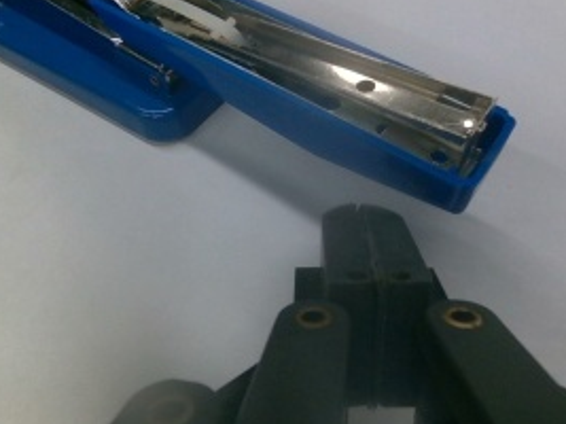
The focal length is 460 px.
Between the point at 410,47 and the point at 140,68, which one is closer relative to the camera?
the point at 140,68

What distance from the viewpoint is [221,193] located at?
0.13 metres

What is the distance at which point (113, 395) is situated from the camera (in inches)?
4.23

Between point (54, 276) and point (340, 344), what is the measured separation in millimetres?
91

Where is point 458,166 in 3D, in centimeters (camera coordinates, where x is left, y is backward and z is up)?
(-3.6, -9.1, 0.9)

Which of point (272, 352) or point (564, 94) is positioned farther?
point (564, 94)

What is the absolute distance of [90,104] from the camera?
14.9 centimetres

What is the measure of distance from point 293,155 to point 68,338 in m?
0.08

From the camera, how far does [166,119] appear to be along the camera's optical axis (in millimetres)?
137

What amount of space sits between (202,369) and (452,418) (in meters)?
0.07

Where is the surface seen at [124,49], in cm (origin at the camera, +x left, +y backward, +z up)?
(4.6, -13.8, 4.7)

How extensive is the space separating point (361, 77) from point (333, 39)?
0.050 ft

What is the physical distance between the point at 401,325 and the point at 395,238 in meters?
0.02

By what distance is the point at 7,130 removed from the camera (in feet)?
0.49

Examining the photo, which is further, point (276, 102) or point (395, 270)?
point (276, 102)

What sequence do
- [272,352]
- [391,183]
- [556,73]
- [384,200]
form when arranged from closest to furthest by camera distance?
[272,352] < [391,183] < [384,200] < [556,73]

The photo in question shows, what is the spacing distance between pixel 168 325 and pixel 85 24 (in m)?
0.09

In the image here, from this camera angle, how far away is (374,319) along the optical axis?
73 mm

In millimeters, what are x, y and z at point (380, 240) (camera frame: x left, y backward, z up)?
(-18, -85, -5)

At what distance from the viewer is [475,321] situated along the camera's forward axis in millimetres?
66

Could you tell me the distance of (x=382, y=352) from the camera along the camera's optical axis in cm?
7.3

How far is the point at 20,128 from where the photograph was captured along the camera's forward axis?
150mm

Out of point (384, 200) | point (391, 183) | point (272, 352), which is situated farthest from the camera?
point (384, 200)
